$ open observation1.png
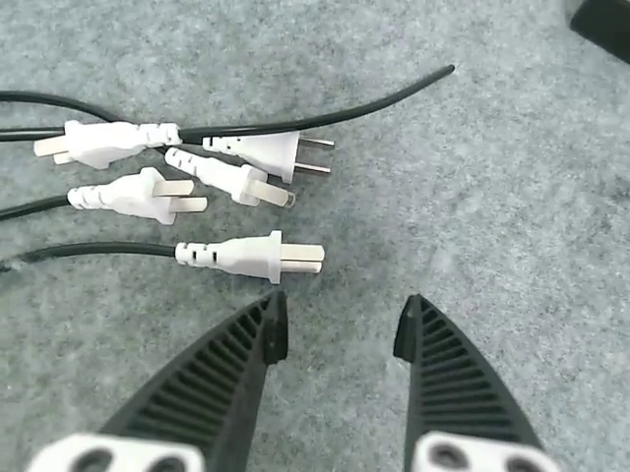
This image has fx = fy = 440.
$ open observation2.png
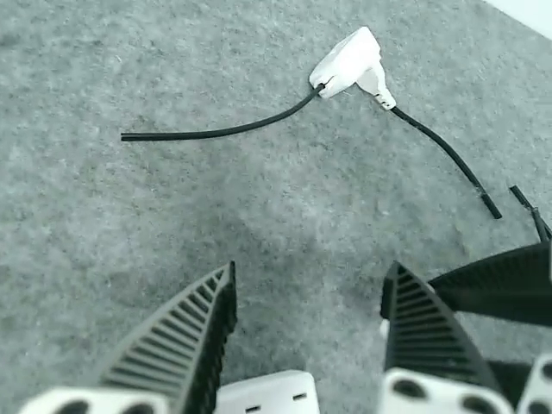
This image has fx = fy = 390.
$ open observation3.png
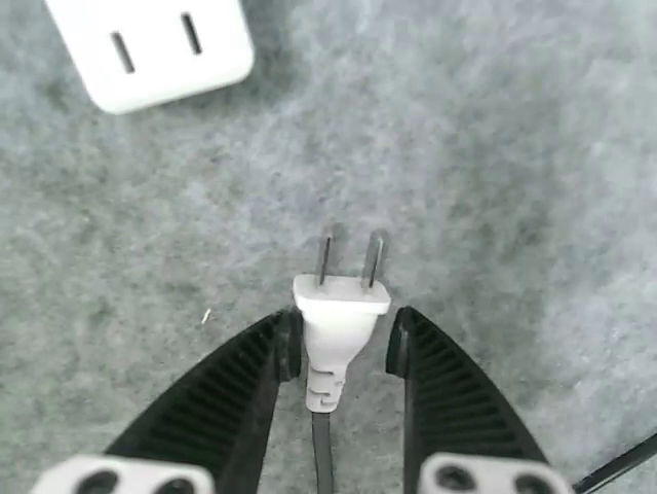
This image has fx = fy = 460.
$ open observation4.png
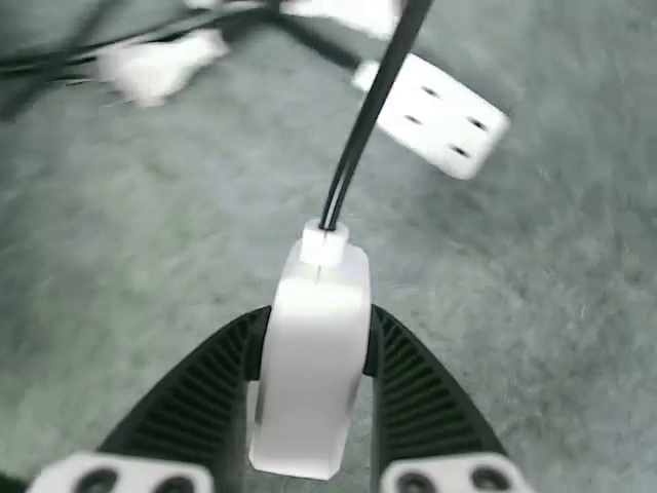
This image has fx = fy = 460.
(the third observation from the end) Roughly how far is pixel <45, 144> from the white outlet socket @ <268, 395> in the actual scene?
about 0.146 m
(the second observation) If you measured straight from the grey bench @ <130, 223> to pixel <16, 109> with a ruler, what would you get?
about 0.071 m
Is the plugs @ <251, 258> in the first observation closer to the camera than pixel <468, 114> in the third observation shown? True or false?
false
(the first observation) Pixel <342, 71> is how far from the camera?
about 0.205 m
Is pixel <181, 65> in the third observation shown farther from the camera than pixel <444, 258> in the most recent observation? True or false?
false
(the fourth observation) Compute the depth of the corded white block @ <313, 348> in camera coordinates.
about 0.113 m
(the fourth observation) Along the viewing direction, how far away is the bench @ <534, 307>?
about 0.224 m
